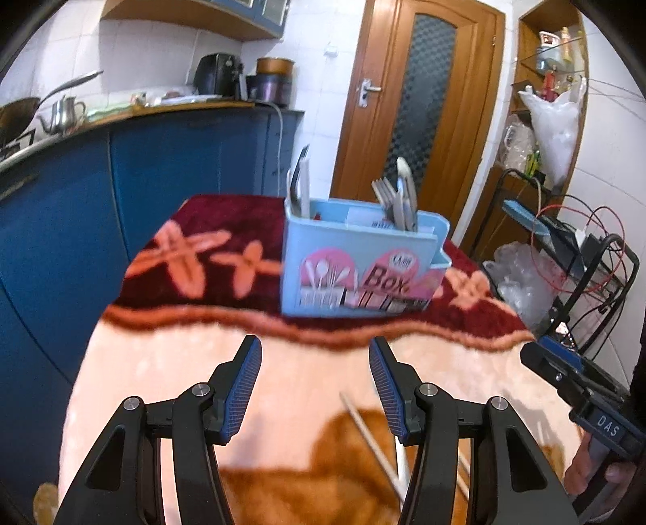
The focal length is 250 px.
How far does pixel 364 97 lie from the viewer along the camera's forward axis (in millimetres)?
1102

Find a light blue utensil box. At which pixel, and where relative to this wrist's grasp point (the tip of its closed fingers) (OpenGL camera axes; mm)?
(359, 267), offset (39, 43, -99)

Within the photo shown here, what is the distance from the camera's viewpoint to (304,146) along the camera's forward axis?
4.753ft

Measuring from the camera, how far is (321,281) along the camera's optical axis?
0.235m

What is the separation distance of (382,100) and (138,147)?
3.995 feet

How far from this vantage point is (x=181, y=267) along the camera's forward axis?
0.920ft

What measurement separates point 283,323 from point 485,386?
0.230 m

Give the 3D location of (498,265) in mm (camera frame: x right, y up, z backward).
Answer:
(449, 28, -502)

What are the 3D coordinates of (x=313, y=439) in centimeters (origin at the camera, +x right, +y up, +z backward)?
(-0.3, -12.1, -15.7)

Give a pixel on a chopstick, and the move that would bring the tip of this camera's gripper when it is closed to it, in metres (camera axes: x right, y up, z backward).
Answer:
(372,440), offset (0.042, -0.090, -0.026)

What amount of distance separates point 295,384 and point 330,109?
154.3cm

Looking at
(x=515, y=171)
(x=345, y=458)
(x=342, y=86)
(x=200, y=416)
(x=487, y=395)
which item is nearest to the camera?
(x=200, y=416)

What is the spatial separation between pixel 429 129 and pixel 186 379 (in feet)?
5.031

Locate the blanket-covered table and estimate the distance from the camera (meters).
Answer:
(162, 364), 0.178 meters

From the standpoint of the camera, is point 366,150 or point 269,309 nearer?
point 269,309

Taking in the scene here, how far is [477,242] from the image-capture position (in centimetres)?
64.5

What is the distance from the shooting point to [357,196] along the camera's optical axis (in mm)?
1466

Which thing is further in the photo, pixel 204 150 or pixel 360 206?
pixel 204 150

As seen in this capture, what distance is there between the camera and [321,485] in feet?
0.421

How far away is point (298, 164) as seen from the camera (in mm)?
204

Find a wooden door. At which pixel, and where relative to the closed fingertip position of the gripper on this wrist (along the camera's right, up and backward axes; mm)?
(416, 101), offset (551, 1010, -929)
